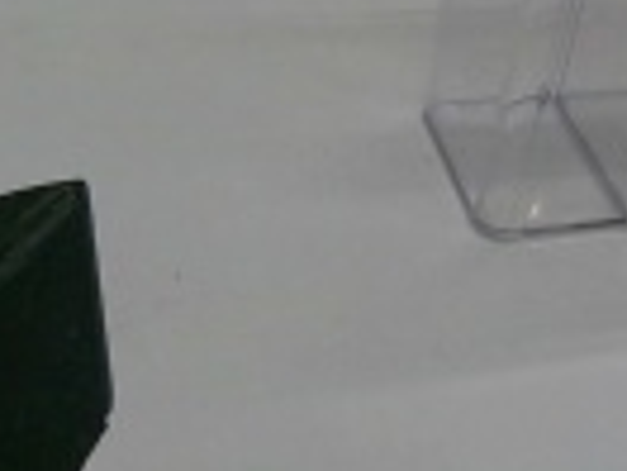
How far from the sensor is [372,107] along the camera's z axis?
304 mm

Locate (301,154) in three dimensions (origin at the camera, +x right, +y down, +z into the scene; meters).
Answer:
(-0.002, -0.022, 0.286)

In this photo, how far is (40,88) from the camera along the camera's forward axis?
302 millimetres

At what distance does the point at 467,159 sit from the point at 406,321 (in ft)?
0.18

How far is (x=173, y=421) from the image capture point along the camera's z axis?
0.22m

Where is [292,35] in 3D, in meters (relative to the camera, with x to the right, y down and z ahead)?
(-0.005, -0.062, 0.328)

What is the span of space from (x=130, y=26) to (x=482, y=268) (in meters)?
0.14

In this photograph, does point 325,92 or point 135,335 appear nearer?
point 135,335

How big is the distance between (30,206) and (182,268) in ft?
0.53

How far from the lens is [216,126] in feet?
0.96

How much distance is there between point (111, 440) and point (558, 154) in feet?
0.41

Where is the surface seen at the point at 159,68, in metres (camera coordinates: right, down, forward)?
(-0.043, -0.048, 0.311)

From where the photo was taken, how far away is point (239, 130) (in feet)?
0.96

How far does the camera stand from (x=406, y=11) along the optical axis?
0.34 m

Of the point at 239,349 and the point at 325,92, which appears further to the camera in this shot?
the point at 325,92

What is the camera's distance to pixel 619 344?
241mm

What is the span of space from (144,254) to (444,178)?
0.08 m

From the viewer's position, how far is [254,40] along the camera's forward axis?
1.066 feet

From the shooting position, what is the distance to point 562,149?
25.5 centimetres

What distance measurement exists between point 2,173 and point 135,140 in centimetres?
3.4
